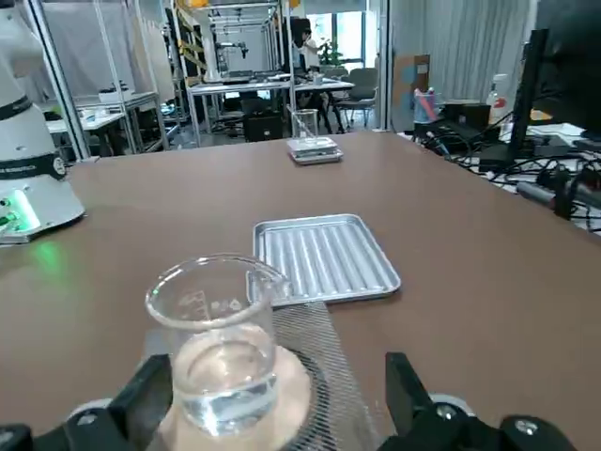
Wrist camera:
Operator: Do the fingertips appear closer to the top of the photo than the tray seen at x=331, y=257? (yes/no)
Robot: No.
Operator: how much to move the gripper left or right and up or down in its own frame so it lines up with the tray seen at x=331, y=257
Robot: Right: 2.0 inches; down: 1.5 inches.
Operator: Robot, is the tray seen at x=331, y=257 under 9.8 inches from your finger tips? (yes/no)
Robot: No.
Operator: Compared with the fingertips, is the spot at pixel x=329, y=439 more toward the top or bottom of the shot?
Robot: Bottom.
